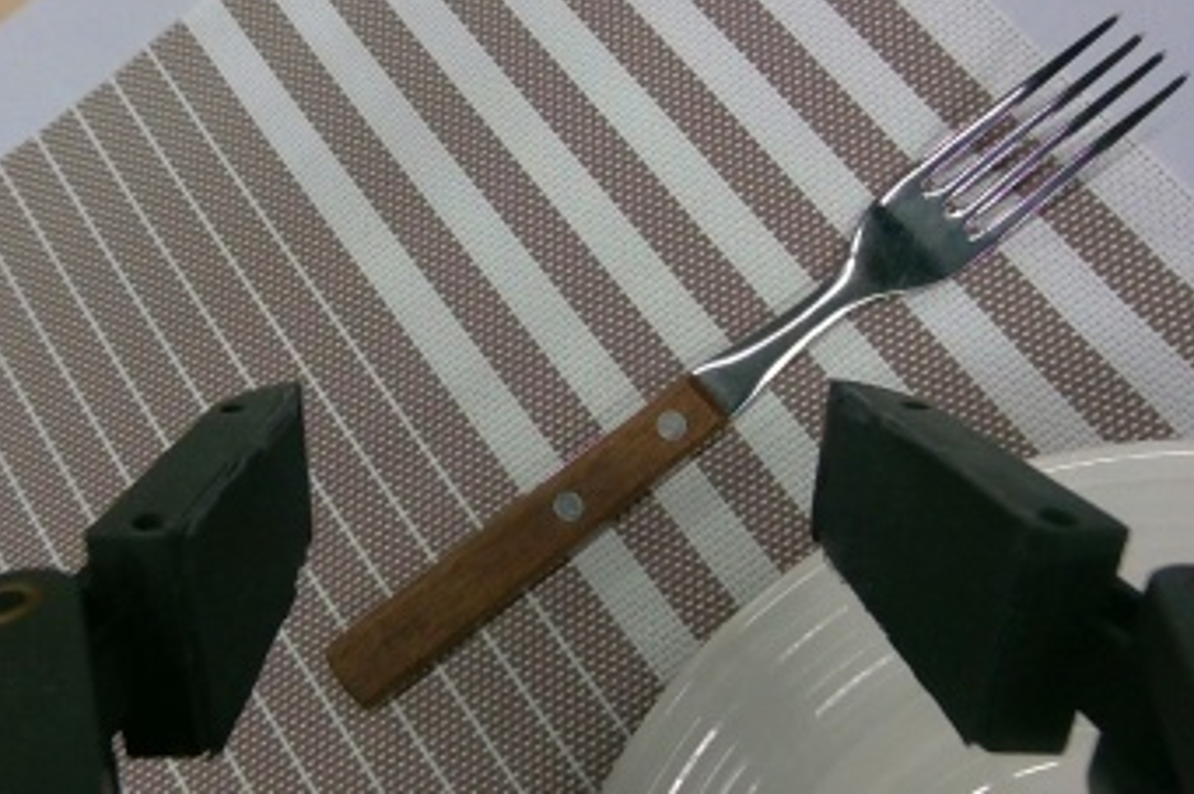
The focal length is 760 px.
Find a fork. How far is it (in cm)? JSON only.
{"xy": [985, 183], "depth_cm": 16.8}
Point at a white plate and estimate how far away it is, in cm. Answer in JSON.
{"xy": [796, 711], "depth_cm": 12.6}
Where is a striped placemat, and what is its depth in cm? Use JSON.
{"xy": [449, 183], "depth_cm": 18.7}
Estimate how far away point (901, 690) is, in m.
0.129
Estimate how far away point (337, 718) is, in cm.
16.8
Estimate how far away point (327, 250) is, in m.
0.188
